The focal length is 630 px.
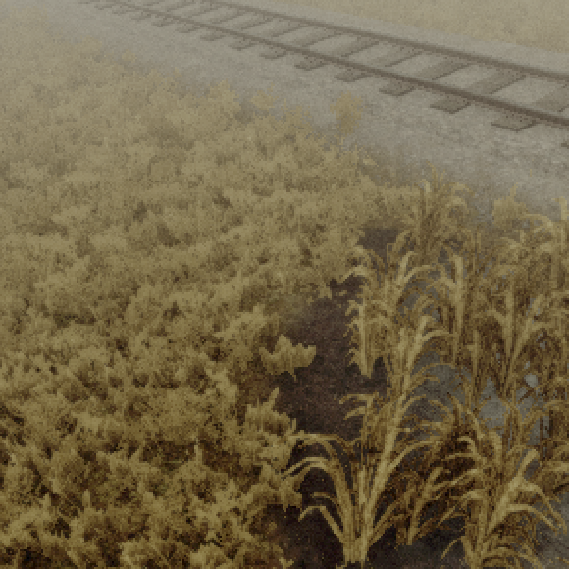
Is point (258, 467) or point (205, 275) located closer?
point (258, 467)

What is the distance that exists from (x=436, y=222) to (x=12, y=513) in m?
5.76

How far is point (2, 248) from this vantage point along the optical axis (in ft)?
30.6

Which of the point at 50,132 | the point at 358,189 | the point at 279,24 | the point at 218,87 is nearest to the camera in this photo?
the point at 358,189

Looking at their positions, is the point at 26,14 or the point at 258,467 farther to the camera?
the point at 26,14

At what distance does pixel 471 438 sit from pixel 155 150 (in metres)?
8.50

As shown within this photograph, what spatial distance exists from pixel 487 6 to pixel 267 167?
8977 millimetres

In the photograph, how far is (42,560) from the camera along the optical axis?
5552 mm

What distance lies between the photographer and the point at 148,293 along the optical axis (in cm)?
785

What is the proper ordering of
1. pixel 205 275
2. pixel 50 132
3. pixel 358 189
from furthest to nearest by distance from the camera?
pixel 50 132
pixel 358 189
pixel 205 275

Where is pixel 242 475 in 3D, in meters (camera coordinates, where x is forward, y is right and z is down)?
(6.19, -0.44, 1.92)

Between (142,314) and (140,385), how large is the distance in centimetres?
163

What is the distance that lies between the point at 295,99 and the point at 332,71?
1.20 m

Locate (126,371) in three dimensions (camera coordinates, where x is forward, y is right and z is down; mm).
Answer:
(7265, -1892, 1046)

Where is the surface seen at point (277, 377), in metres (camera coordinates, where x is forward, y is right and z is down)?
(7.26, -0.11, 1.09)

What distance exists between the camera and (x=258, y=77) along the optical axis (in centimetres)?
1381

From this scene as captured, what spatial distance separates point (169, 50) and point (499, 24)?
307 inches

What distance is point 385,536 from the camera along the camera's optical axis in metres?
5.62

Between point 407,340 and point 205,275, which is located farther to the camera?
point 205,275

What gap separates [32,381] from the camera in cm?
701

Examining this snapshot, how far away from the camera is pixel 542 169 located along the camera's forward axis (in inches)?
375

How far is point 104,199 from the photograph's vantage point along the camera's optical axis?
33.7 feet

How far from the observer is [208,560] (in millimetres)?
5268
